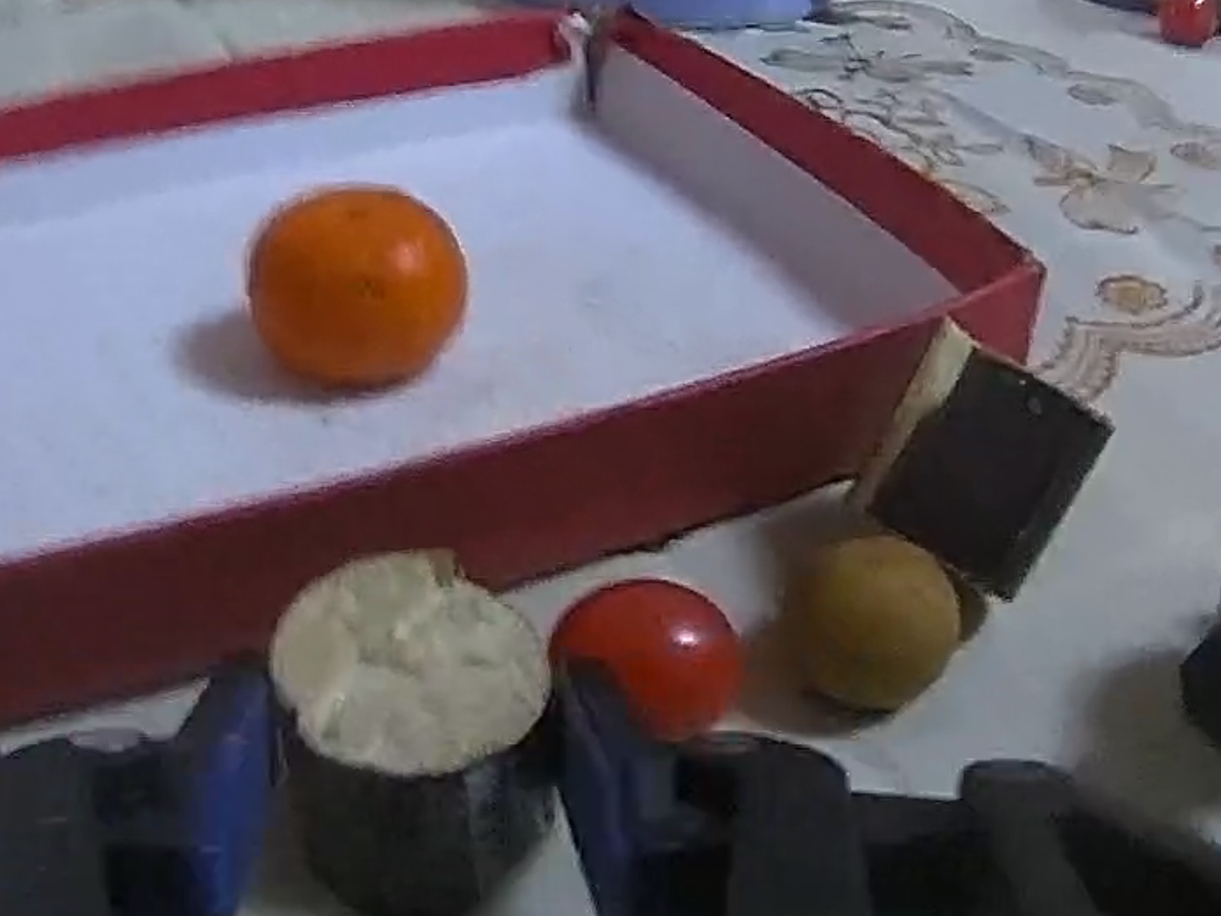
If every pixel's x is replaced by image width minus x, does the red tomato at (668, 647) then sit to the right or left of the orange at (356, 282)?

left

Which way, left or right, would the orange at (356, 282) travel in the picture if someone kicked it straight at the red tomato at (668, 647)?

right

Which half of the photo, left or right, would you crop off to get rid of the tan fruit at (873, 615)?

right

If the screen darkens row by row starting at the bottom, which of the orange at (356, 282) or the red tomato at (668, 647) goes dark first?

the red tomato

